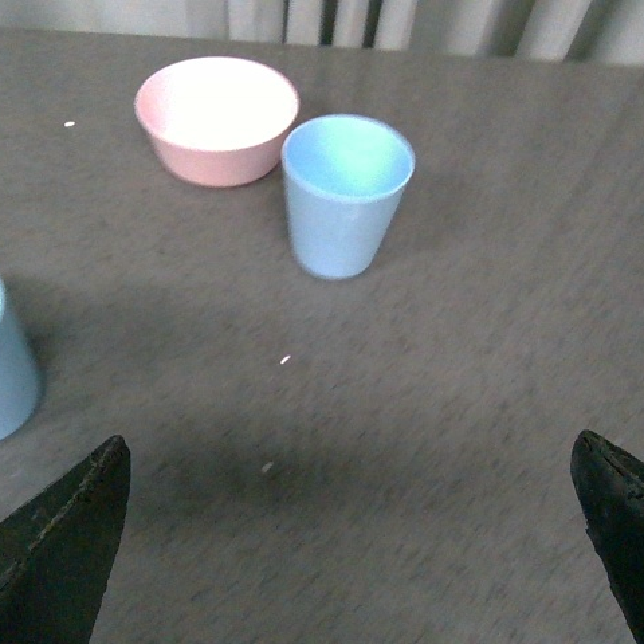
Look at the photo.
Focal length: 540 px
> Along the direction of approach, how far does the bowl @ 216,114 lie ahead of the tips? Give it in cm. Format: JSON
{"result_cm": 39.5}
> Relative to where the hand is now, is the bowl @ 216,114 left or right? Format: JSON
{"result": "left"}
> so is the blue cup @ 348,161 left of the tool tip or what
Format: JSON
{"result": false}
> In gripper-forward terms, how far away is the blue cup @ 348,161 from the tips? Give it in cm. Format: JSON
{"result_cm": 27.8}
